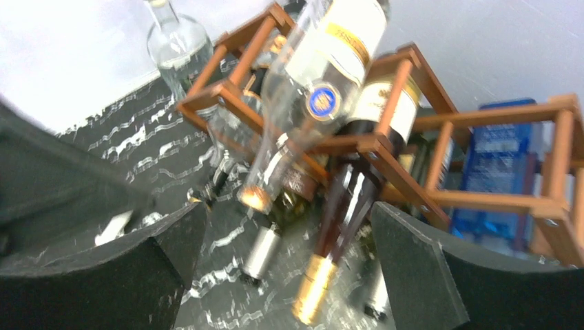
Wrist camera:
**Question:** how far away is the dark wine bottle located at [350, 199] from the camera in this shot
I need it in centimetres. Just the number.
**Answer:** 31.9

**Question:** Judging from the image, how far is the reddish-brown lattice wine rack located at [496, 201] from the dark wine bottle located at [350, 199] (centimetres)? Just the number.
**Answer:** 13.2

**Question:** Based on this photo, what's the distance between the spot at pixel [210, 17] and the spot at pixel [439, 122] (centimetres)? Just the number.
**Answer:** 50.8

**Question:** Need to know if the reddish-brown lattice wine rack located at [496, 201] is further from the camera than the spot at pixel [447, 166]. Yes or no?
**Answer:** No.

